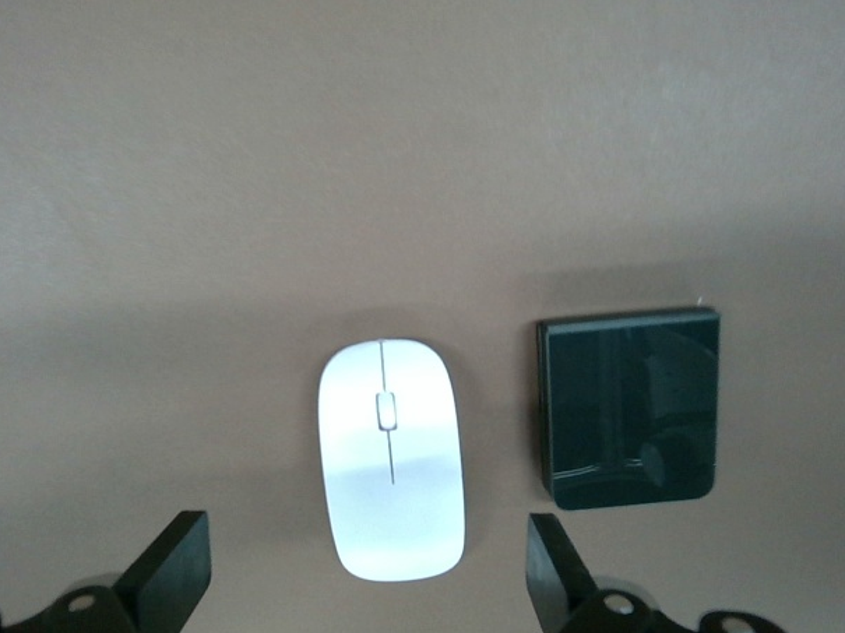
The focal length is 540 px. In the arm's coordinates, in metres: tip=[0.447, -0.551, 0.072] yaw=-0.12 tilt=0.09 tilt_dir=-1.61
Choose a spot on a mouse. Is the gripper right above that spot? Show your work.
Mouse: pixel (388, 460)
Going straight down, the gripper lands at: (376, 467)
Gap right in the picture ≈ 0.006 m
Gap up in the picture ≈ 0.004 m
Picture right, in the arm's axes = (cos(yaw), sin(yaw)) = (cos(-0.12), sin(-0.12)) = (0.993, -0.120)
Picture up, in the arm's axes = (-sin(yaw), cos(yaw)) = (0.120, 0.993)
Move = gap right · picture right + gap up · picture up = 0.006 · (0.993, -0.120) + 0.004 · (0.120, 0.993) = (0.006, 0.003) m
New position = tip + move = (0.447, -0.551) + (0.006, 0.003) = (0.453, -0.548) m
Length of the move = √(0.006² + 0.003²) = 0.007 m
Lined up (within 0.02 m)? 0.007 < 0.02, so yes
